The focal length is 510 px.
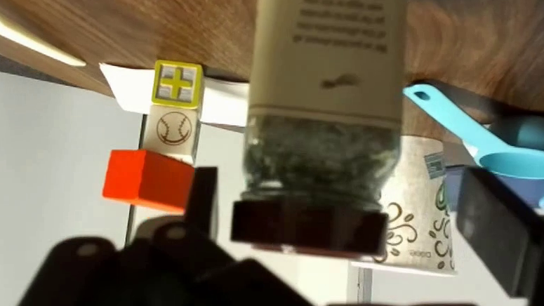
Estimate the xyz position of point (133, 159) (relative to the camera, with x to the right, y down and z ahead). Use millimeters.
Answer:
(-80, 4, 292)

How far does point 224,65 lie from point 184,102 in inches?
1.46

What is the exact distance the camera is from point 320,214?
13.1 cm

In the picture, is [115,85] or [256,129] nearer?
[256,129]

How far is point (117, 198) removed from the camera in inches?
11.39

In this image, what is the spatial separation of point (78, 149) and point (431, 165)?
139.5 centimetres

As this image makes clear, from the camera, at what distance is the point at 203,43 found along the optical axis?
29.1 cm

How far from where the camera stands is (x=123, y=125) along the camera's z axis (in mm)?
1707

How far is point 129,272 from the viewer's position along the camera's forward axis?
0.366 feet

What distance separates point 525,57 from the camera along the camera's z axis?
0.275 metres

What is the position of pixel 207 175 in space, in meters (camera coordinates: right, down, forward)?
(-0.019, 0.006, 0.148)

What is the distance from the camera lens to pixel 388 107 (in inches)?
5.39

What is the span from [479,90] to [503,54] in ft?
0.186

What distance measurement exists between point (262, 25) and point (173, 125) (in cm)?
17.6

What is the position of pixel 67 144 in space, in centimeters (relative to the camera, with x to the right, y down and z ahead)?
(-64.9, -2.6, 159.5)

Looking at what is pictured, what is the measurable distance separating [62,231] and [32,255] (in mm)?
109

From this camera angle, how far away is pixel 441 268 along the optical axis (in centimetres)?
42.0

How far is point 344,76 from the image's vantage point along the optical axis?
0.137m

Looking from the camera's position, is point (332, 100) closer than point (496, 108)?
Yes

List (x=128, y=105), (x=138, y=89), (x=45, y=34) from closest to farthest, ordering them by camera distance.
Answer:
(x=45, y=34) < (x=138, y=89) < (x=128, y=105)

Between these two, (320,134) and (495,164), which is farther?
(495,164)

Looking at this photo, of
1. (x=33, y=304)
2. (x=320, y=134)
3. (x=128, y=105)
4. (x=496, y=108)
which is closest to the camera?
(x=33, y=304)

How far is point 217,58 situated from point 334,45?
18.4 centimetres
